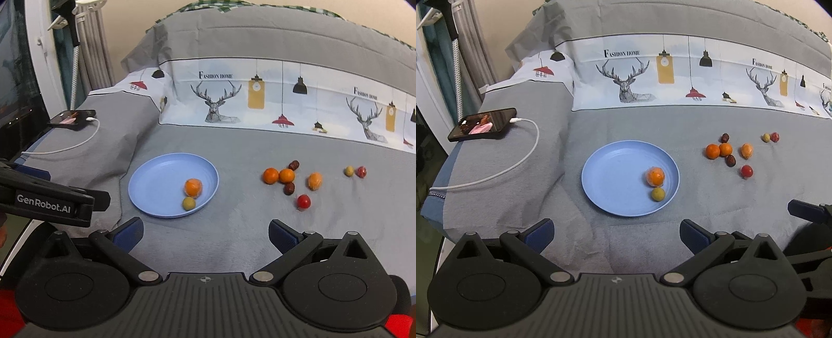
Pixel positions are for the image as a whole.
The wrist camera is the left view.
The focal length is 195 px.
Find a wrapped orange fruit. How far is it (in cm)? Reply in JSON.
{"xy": [193, 188], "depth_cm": 38.0}
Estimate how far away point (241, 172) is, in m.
0.45
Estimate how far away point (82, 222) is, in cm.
10.6
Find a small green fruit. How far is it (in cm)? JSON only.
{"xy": [188, 203], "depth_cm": 36.5}
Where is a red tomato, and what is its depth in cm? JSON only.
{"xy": [303, 201], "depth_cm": 34.4}
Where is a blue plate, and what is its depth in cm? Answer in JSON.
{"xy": [161, 182], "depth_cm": 43.2}
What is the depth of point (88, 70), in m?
0.74
